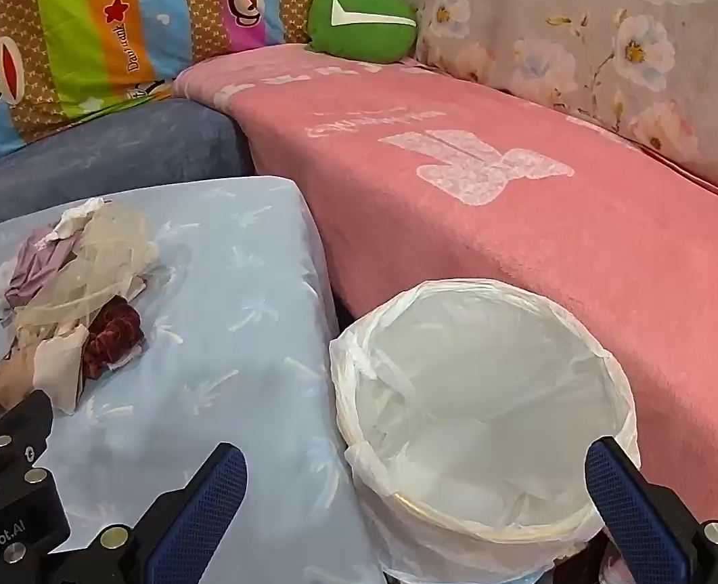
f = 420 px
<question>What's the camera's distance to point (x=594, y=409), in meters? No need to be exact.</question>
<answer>0.32 meters</answer>
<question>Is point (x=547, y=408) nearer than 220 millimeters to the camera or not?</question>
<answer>No</answer>
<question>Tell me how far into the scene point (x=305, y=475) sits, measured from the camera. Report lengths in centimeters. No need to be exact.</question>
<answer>25 centimeters</answer>
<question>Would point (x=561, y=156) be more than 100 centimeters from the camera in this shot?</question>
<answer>No</answer>
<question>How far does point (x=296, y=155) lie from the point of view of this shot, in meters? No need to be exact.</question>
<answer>0.64 meters</answer>
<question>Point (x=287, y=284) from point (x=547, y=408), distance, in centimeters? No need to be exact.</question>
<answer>29 centimeters</answer>
